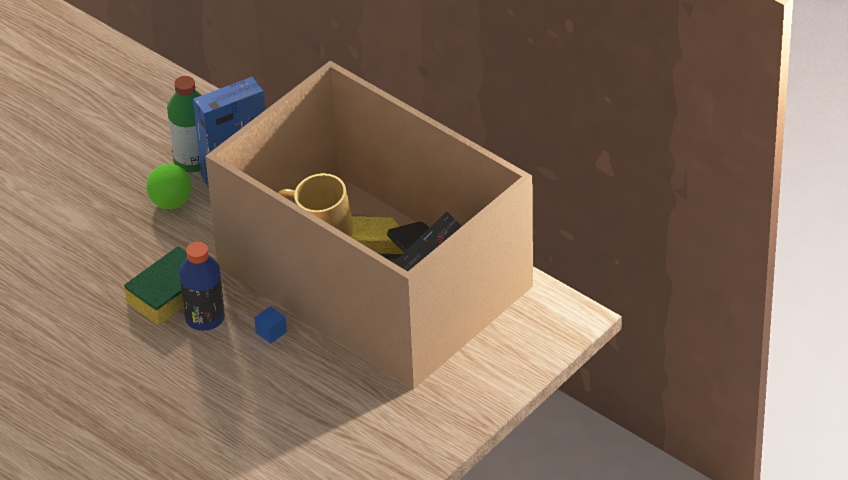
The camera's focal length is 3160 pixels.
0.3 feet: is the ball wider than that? No.
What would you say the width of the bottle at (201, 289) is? Roughly 0.2 feet.
